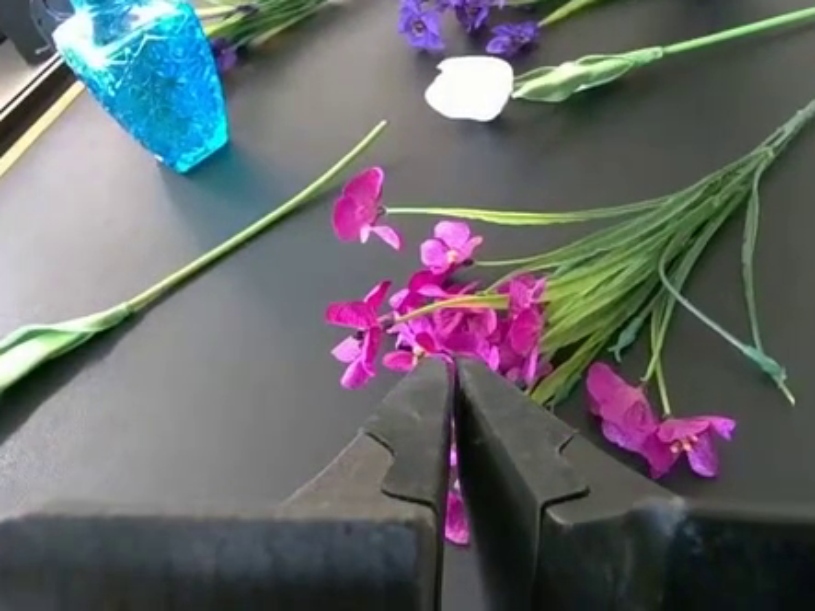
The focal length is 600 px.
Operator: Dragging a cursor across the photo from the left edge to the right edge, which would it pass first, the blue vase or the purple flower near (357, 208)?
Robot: the blue vase
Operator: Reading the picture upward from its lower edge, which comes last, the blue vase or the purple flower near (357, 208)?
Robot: the blue vase
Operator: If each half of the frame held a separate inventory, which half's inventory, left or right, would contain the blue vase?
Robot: left
